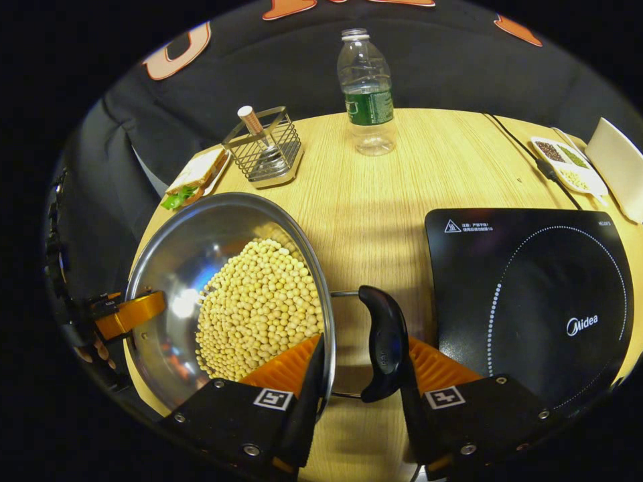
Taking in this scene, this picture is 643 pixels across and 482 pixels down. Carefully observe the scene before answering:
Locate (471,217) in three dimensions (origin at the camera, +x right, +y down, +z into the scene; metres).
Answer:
(0.121, -0.023, 0.143)

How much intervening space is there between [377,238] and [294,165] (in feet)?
0.531

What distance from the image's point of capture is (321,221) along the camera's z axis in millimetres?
217

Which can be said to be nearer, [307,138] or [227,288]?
[227,288]

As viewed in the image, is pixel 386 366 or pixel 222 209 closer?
pixel 386 366

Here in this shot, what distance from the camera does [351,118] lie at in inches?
8.62

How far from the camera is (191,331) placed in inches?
7.47

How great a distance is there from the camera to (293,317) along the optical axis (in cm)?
15.9

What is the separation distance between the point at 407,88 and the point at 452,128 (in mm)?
190

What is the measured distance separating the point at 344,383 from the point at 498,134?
1.488 feet

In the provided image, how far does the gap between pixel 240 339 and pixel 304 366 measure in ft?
0.318

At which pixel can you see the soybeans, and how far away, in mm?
[255,308], 175 mm

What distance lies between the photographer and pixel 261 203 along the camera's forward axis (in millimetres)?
157

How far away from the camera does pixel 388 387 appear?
0.262 feet

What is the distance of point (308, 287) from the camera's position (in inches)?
6.59

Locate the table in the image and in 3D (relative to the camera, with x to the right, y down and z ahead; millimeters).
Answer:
(369, 201), at (49, -47, 215)

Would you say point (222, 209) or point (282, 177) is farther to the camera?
point (282, 177)

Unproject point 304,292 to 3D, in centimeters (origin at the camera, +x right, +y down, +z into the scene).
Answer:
(-1.4, 4.6, 16.6)

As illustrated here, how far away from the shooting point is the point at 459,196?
7.32 inches
